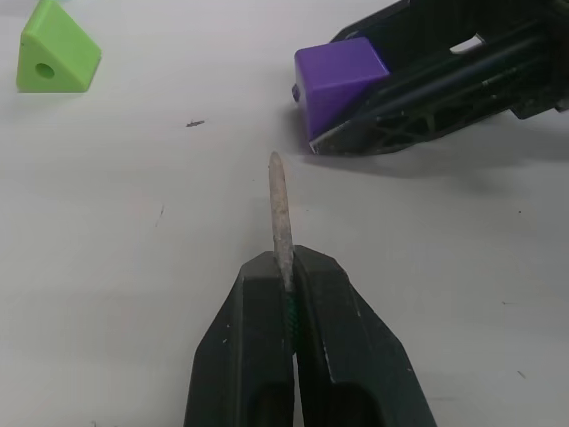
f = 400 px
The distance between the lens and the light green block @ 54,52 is 16.4 cm.
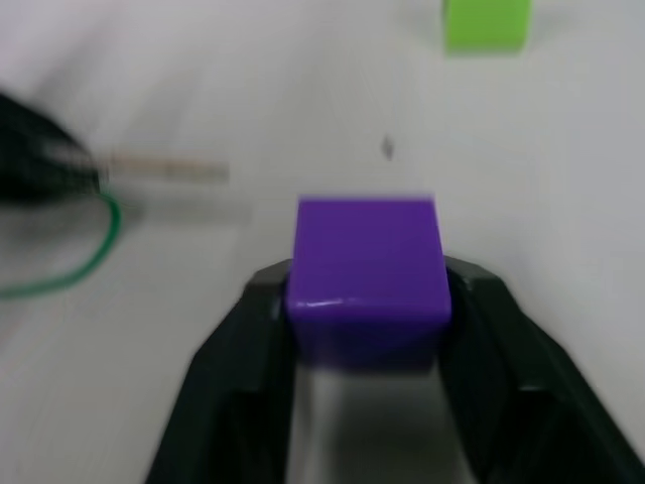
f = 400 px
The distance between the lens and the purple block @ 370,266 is 7.6 cm.
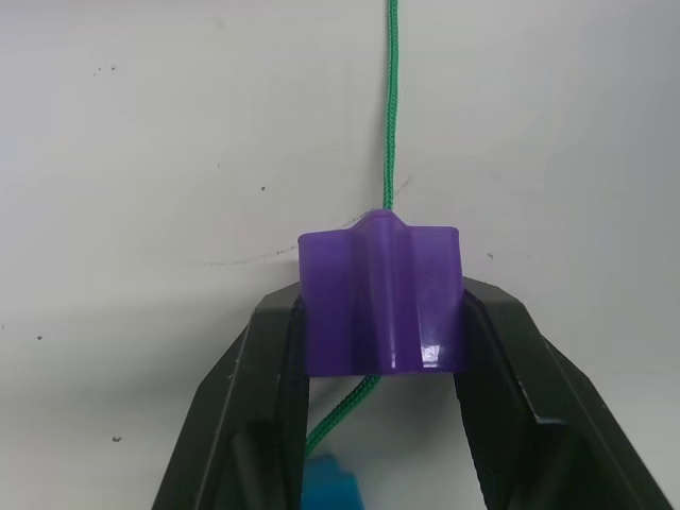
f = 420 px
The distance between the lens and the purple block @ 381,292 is 7.6 cm.
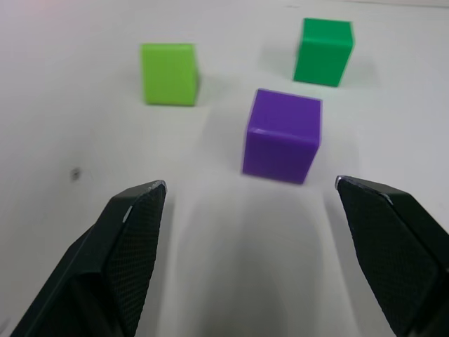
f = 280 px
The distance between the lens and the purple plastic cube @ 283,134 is 10.8 cm.
